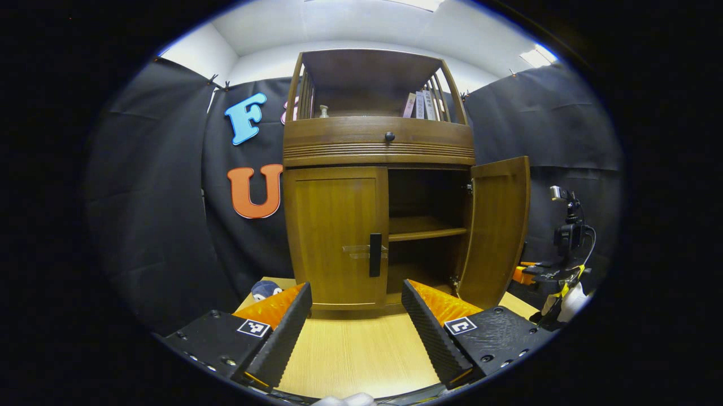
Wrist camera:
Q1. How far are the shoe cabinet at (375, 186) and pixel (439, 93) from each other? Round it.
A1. Looks like 24 inches.

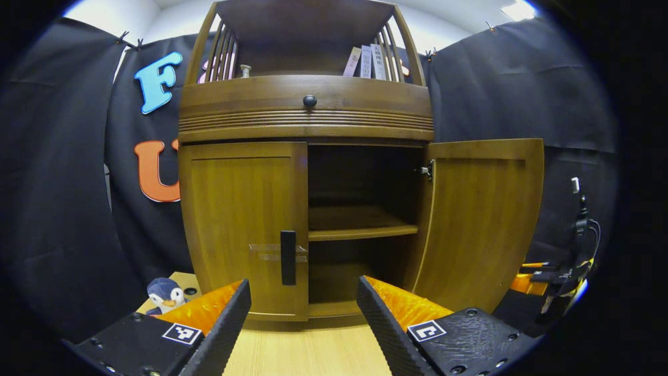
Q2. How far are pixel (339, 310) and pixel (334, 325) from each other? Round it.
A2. Looks like 3 inches.

